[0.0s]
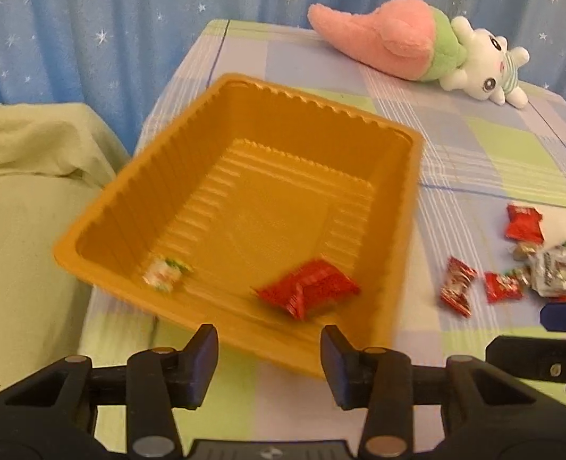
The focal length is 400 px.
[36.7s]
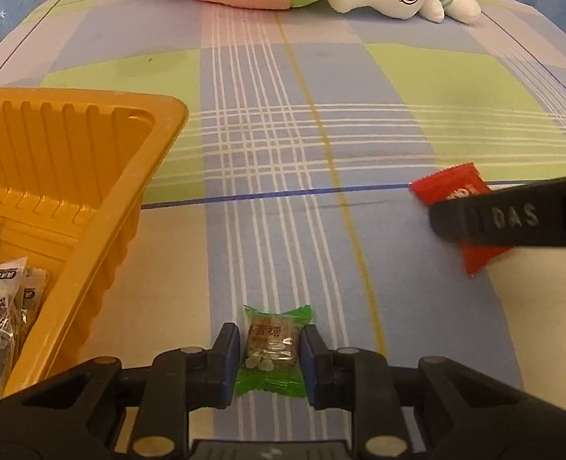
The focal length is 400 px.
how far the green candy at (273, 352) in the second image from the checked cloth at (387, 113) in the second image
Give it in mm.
around 198mm

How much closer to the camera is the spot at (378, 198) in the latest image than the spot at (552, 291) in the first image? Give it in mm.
89mm

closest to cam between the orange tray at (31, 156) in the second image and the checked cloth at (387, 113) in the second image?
the orange tray

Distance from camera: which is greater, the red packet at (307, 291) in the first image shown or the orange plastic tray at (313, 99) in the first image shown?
the orange plastic tray

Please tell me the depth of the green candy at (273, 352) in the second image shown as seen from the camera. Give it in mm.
around 145mm

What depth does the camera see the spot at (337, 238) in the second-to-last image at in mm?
around 350mm

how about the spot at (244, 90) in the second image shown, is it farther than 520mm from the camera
no

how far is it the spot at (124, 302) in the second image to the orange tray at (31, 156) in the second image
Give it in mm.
around 106mm

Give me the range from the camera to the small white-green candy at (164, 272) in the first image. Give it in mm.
around 286mm

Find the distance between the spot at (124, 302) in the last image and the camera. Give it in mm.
around 180mm

